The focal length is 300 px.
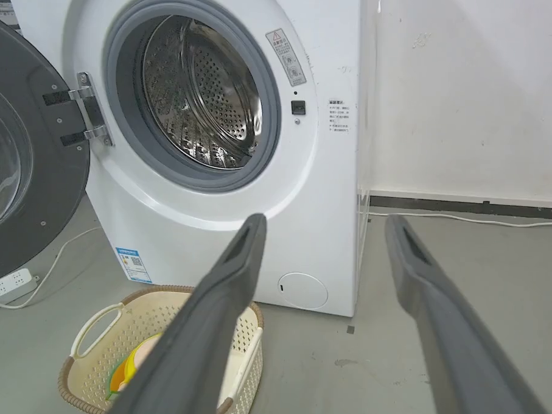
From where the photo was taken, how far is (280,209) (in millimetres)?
557

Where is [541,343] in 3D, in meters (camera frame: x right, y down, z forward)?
(0.550, 0.286, 0.541)

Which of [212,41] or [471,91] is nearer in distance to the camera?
[212,41]

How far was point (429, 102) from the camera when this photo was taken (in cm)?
83.9

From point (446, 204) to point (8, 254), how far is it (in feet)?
3.73

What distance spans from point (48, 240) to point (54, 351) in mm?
295

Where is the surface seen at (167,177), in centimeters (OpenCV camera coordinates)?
(-21.8, -6.1, 63.9)

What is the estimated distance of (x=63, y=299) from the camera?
876mm

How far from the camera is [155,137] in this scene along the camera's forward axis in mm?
660

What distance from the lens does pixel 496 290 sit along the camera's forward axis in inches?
26.53

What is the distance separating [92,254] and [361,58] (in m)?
1.03

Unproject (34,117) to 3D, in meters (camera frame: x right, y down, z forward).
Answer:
(-0.400, -0.150, 0.536)

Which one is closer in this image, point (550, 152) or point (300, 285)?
point (300, 285)

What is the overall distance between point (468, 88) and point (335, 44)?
24.76 inches

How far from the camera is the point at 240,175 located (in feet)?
1.86

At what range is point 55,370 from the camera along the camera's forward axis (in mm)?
678

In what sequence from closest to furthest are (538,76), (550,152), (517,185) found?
(538,76), (550,152), (517,185)

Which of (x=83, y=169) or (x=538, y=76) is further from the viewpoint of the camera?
(x=538, y=76)

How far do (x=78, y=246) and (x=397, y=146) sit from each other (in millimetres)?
1133

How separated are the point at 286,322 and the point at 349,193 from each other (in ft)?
1.22

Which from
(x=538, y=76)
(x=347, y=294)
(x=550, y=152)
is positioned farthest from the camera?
(x=550, y=152)

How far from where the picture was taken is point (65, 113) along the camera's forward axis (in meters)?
0.57

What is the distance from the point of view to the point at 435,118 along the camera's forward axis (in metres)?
0.85
